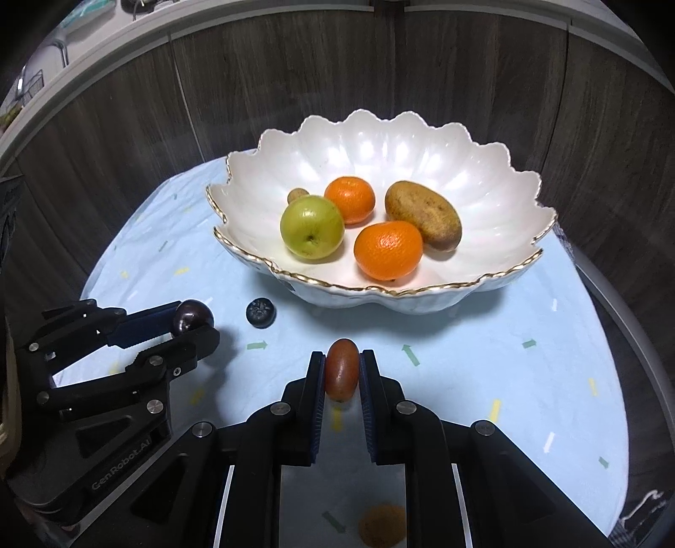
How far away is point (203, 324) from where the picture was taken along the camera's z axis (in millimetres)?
133

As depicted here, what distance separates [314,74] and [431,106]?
0.241 m

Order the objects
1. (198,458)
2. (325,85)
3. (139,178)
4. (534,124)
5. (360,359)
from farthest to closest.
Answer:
1. (325,85)
2. (139,178)
3. (534,124)
4. (360,359)
5. (198,458)

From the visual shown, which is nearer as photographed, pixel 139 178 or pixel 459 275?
pixel 459 275

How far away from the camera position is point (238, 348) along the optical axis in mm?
167

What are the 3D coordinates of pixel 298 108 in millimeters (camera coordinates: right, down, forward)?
(-86, -362, 423)

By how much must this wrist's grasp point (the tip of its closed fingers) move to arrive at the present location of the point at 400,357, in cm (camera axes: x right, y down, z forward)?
(3.6, 0.6, 2.8)

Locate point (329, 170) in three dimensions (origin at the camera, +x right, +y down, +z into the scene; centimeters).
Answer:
(-1.4, -13.9, 28.1)

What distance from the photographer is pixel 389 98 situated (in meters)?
0.478

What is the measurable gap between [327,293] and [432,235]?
0.106 meters

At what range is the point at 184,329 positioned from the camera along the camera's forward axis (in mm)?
127

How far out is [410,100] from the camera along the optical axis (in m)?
0.445

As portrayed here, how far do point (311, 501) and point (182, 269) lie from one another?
0.222 m

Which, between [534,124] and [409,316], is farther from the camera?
[534,124]

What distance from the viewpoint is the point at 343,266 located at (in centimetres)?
19.7

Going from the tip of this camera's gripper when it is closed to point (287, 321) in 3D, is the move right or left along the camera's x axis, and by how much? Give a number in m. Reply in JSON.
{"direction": "left", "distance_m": 0.039}

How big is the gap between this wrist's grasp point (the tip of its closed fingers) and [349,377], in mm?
21

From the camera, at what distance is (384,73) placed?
424 millimetres

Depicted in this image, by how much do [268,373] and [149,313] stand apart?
84 millimetres

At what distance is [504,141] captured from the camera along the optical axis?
30.8 centimetres

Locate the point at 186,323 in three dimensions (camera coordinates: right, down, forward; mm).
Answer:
(-87, 19, 127)

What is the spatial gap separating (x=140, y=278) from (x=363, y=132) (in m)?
0.306

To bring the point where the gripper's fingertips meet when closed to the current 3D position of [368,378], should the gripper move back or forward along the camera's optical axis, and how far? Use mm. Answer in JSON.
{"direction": "back", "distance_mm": 35}

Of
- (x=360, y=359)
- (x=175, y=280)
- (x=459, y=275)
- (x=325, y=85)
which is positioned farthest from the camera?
(x=325, y=85)

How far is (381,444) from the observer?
2.49 inches

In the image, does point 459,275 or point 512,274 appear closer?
point 512,274

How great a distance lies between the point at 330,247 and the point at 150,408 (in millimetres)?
150
